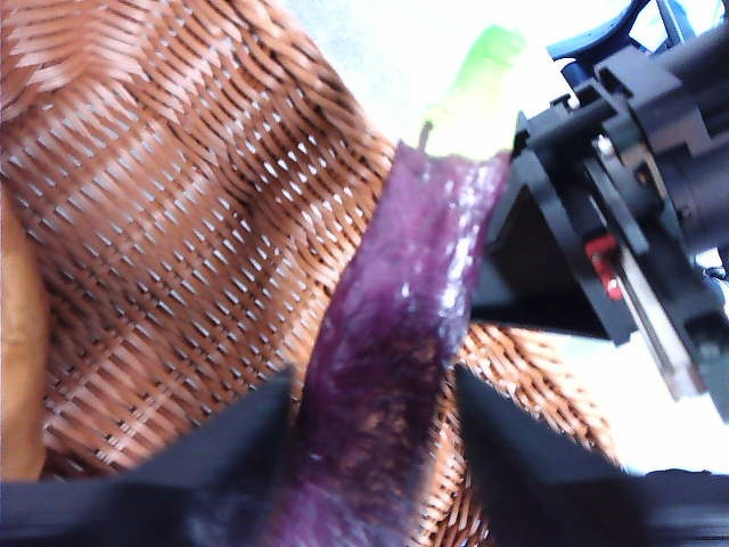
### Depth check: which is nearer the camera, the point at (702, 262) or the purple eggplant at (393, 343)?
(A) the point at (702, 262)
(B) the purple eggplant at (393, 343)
B

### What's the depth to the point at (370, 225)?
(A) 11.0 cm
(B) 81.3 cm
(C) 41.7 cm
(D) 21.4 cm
A

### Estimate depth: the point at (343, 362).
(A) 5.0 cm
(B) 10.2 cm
B

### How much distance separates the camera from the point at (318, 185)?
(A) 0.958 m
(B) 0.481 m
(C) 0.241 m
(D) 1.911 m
C

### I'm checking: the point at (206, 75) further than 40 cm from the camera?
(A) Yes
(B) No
B

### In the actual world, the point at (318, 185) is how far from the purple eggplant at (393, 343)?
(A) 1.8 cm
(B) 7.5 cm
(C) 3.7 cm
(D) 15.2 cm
D

